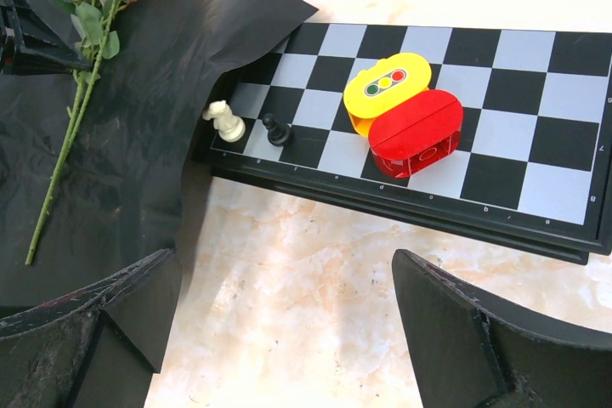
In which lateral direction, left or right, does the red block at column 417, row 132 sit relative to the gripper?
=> From the hand's current position, the red block at column 417, row 132 is to the right.
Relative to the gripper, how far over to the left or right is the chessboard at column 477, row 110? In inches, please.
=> To line the gripper up with the chessboard at column 477, row 110, it needs to move 5.4 in to the right.
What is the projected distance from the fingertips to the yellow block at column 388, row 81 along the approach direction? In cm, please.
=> The forward offset of the yellow block at column 388, row 81 from the gripper's fingertips along the gripper's axis is 15.6 cm.
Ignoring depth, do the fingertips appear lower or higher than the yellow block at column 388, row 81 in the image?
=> In the image, the fingertips appear lower than the yellow block at column 388, row 81.
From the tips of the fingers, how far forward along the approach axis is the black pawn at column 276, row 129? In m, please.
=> For the fingertips to be even with the black pawn at column 276, row 129, the arm must advance 0.164 m.
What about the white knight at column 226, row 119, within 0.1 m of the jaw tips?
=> no
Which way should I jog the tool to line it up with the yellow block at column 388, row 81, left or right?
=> Aligning the TCP with the yellow block at column 388, row 81 requires a shift to the right.
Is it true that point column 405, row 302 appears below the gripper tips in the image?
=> Yes.
